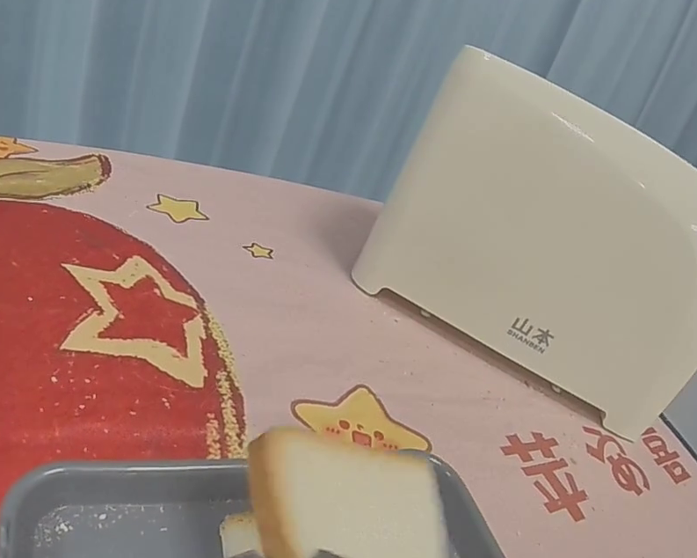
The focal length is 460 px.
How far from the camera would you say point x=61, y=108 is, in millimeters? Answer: Around 713 mm
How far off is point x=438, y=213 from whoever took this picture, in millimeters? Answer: Around 270 mm
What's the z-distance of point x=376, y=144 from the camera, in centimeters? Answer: Around 103.1 cm
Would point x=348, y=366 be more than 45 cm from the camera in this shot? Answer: Nope
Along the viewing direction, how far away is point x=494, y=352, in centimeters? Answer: Around 30.2 cm
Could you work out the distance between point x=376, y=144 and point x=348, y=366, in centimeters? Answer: Around 87.8 cm
